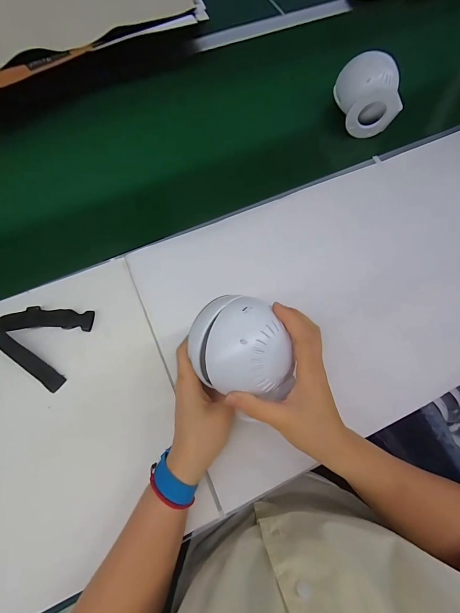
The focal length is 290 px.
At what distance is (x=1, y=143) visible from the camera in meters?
0.582

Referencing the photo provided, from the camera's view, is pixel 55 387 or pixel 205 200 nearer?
pixel 55 387

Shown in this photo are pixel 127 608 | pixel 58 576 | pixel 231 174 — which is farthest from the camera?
pixel 231 174

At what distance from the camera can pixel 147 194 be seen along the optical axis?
2.671 ft

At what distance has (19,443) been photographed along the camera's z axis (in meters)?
0.369

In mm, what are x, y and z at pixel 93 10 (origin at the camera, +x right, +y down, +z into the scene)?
(-296, -643, 635)

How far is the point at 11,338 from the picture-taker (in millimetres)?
396

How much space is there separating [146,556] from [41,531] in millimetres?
143

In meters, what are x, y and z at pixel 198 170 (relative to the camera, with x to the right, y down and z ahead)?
(-0.089, -0.382, 0.819)

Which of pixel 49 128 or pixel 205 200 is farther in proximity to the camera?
pixel 205 200

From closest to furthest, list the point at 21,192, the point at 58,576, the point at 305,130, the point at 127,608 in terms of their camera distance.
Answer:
1. the point at 127,608
2. the point at 58,576
3. the point at 21,192
4. the point at 305,130

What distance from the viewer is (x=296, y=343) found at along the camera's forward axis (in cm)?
28.3

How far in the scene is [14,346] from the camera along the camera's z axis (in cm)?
39.6

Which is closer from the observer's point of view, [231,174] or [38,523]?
[38,523]

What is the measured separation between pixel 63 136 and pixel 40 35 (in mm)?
201

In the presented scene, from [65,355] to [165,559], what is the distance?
271mm

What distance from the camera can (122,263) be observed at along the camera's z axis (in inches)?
17.75

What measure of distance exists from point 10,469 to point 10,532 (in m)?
0.067

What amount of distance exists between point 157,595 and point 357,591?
20.2 centimetres

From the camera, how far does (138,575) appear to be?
28.5cm

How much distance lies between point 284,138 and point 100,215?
51.9 cm

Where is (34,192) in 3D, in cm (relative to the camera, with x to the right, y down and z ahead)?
(-43.6, -25.5, 65.3)

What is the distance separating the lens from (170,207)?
84.1cm
